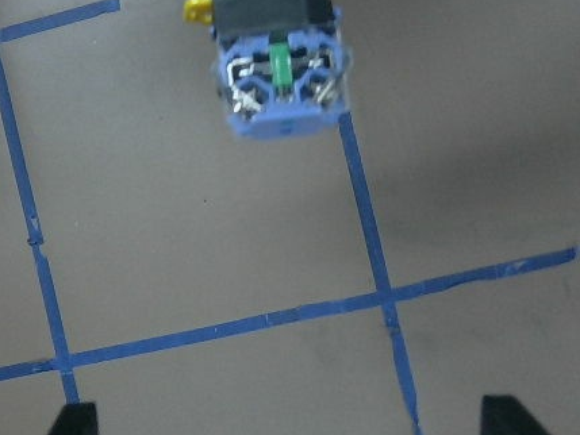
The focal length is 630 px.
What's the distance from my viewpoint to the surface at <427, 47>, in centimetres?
44.0 centimetres, roughly.
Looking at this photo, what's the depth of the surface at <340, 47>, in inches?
It's 8.7 inches away.
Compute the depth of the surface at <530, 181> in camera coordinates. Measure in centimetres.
The surface at <530, 181> sits about 44.5 centimetres away.
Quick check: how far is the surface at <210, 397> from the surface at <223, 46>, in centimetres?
Close to 30.9 centimetres.
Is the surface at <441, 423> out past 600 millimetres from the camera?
No
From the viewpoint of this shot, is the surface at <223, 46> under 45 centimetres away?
Yes
